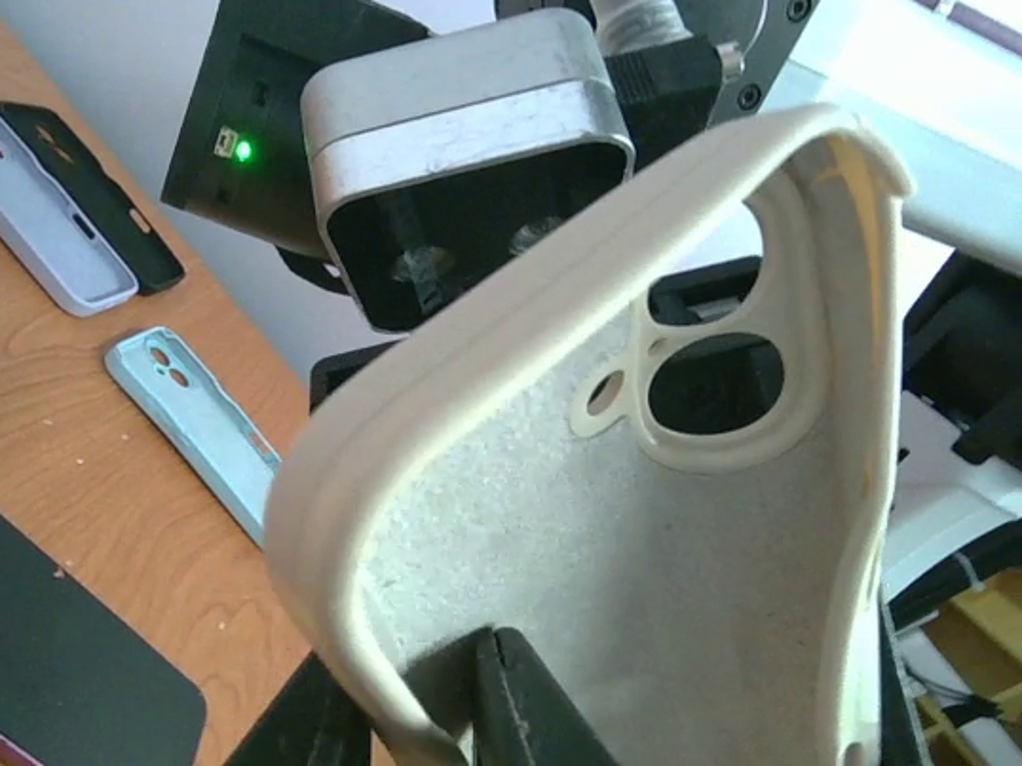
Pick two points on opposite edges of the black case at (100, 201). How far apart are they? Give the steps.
True size ~ 15.3 cm
Opposite edges: (24, 105), (168, 287)
Apparent size = sqrt((168 - 24)**2 + (287 - 105)**2) = 232 px
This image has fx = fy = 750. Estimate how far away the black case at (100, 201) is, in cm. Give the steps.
Depth = focal length * true size / apparent size = 750 * 15.3 / 232 = 49.5 cm
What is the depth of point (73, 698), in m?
0.254
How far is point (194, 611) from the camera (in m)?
0.351
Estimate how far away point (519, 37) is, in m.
0.100
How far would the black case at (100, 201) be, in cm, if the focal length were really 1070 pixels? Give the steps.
Depth = focal length * true size / apparent size = 1070 * 15.3 / 232 = 70.6 cm
